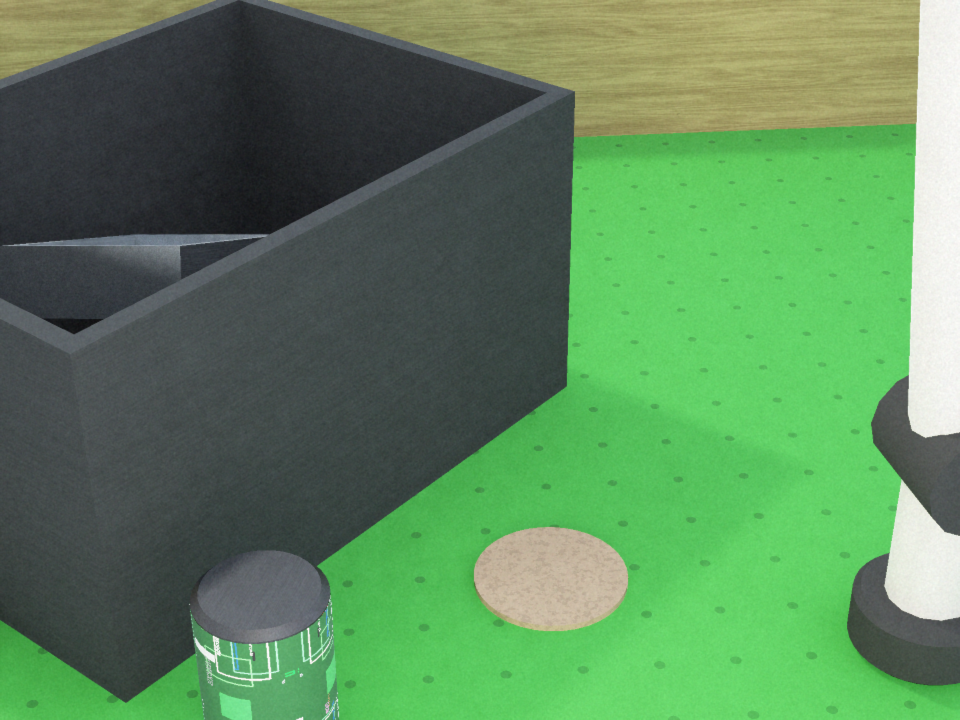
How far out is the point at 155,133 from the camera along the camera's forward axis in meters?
1.15

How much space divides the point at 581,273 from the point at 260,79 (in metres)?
0.29

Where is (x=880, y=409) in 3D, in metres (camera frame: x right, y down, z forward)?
(0.211, 0.026, 0.866)

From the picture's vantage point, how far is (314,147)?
1189 millimetres

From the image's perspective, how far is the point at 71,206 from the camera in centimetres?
111.4

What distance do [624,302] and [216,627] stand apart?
56.9cm

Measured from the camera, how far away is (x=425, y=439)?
3.364 feet

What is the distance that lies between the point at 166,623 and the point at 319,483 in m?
0.12

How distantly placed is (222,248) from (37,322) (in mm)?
229

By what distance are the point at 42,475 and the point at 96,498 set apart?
0.132ft

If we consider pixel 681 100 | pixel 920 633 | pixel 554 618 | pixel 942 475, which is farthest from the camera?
pixel 681 100

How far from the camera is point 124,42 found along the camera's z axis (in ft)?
3.62

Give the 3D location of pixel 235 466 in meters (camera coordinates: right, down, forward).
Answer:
(-0.132, 0.058, 0.887)

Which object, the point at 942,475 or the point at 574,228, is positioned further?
the point at 574,228

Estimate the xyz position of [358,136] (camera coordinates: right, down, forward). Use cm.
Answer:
(-8.5, -15.7, 115.4)

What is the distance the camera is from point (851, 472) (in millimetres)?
1057

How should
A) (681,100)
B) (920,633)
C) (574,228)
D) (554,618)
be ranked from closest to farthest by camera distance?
(920,633), (554,618), (574,228), (681,100)

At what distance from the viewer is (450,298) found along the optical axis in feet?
3.27

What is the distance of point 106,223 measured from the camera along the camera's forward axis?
1144 millimetres

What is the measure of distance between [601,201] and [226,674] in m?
0.72

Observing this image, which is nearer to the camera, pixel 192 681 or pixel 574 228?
pixel 192 681

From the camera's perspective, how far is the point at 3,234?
107.6 centimetres
